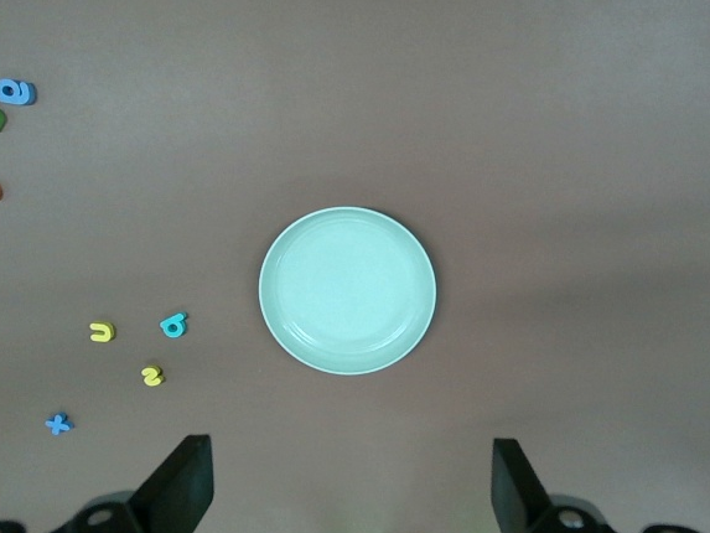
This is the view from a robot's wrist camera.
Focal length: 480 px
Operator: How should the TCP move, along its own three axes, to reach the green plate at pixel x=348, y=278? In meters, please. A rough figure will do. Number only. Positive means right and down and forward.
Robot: (-0.03, -0.01, 0.40)
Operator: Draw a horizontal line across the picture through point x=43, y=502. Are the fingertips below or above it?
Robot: above
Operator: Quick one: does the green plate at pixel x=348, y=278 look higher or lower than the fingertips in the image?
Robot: higher
